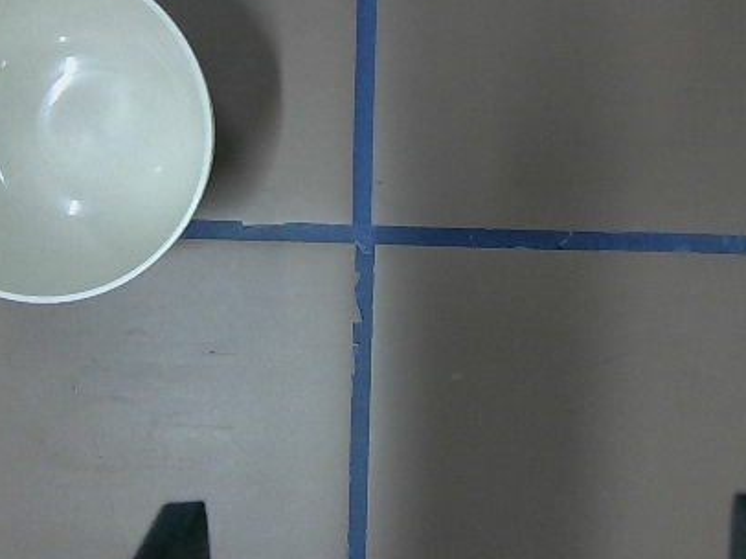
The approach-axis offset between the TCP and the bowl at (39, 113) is 28.5 centimeters.
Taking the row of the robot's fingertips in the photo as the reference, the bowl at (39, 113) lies above it.
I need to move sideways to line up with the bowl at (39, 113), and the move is 19.8 centimeters to the left.
